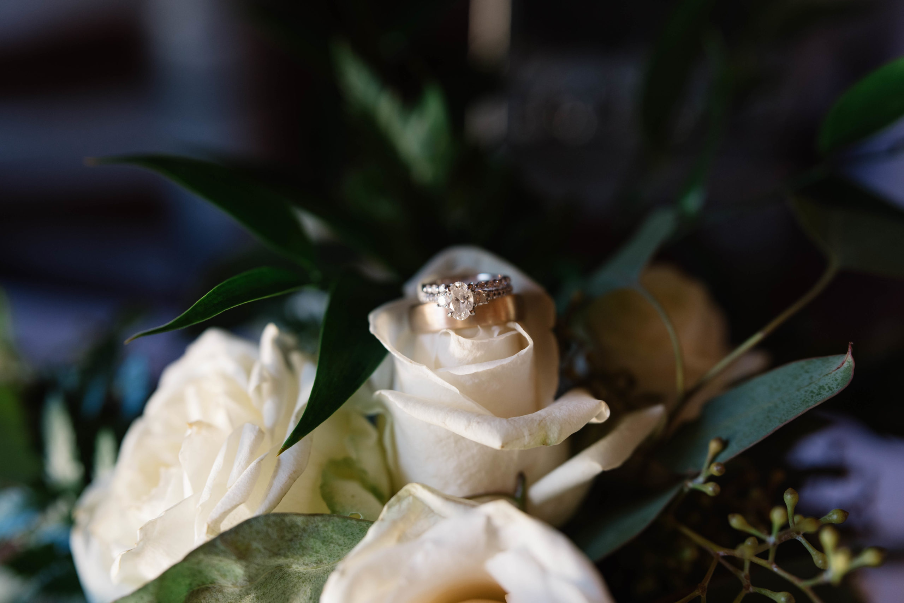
Quick check: width of the white rose at column 492, row 401? Tell me briefly.
I'd put it at 0.044 metres.

How much distance separates the camera from the silvery green leaf at column 757, row 409? Tell me briefly.
0.128 metres or so.

What's the actual width across the flower stem at column 760, row 335? Tell me briefly.
Around 0.002 metres across.

Order the flower stem at column 760, row 335 and the white rose at column 492, row 401 by distance to the camera: which is closest? Tell me briefly.
The nearer one is the white rose.

